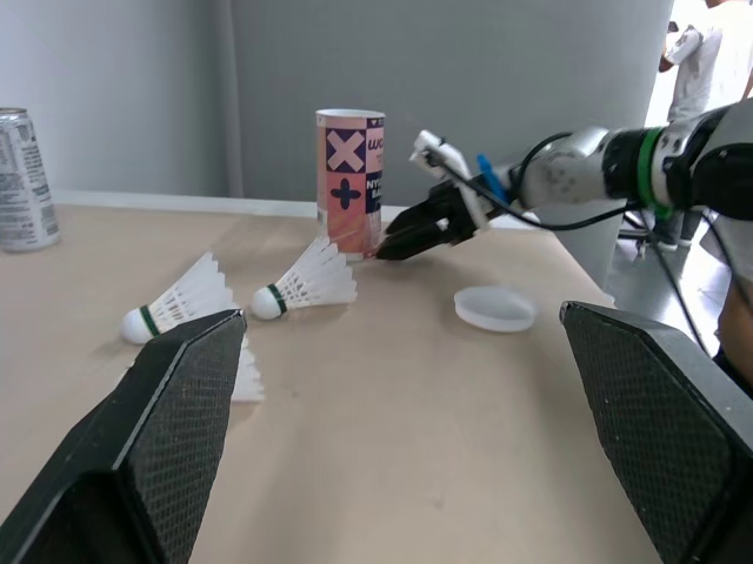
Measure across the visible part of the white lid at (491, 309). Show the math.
Physical size ~ 7.1 cm
Edges: (455, 309), (537, 309)
Apparent size = 537 - 455 = 82 px
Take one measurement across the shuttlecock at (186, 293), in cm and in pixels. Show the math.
Physical size ~ 7.4 cm
Edges: (124, 317), (224, 280)
Apparent size = sqrt((224 - 124)**2 + (317 - 280)**2) = 107 px
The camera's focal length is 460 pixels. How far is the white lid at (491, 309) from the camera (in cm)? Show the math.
Distance from the camera = focal length * physical size / apparent size = 460 * 7.1 / 82 = 39.8 cm
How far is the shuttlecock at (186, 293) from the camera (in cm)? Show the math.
Distance from the camera = focal length * physical size / apparent size = 460 * 7.4 / 107 = 31.8 cm
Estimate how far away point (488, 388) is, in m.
0.297
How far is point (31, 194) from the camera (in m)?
0.454
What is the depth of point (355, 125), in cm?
43.5
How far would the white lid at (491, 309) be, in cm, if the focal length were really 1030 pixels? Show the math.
Distance from the camera = focal length * physical size / apparent size = 1030 * 7.1 / 82 = 89.2 cm
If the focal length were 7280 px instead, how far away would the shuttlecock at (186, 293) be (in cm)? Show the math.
Distance from the camera = focal length * physical size / apparent size = 7280 * 7.4 / 107 = 503.5 cm
